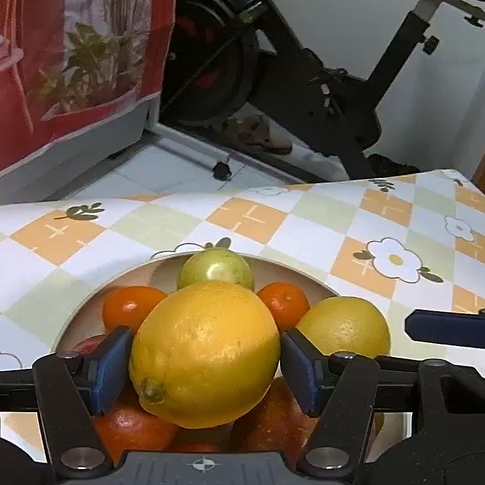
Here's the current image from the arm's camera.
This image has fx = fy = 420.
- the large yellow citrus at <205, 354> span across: 4.8 cm
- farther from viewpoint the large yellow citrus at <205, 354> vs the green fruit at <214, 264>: the green fruit
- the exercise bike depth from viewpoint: 116.1 cm
